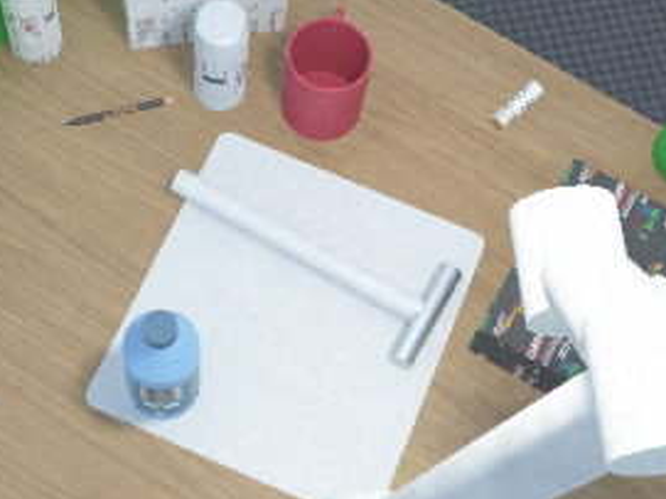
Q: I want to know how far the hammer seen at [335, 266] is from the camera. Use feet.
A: 4.2 ft
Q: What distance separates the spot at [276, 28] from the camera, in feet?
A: 4.6 ft
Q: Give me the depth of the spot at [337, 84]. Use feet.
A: 4.5 ft
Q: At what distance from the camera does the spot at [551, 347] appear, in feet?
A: 4.0 ft
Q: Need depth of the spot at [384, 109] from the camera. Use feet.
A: 4.5 ft
